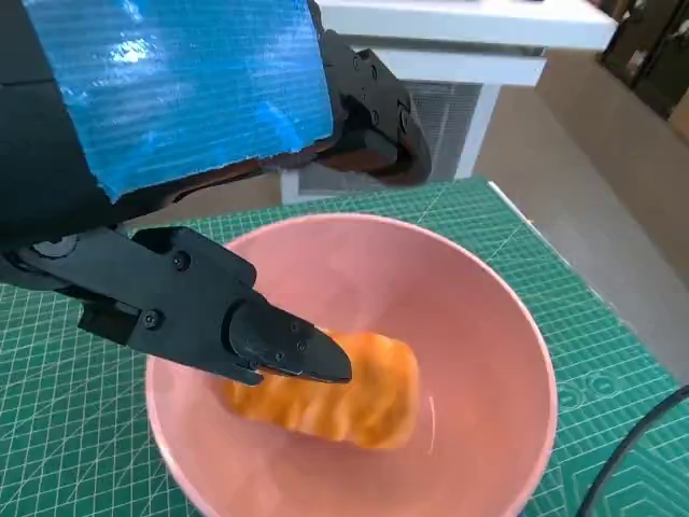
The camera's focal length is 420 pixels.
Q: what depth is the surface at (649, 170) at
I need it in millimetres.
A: Approximately 1784 millimetres.
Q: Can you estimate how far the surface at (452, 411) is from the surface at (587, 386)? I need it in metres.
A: Approximately 0.14 metres.
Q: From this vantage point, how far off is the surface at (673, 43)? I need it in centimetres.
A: Approximately 204 centimetres.
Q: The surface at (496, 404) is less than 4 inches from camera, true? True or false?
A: False.
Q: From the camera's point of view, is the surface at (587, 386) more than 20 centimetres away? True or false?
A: True.
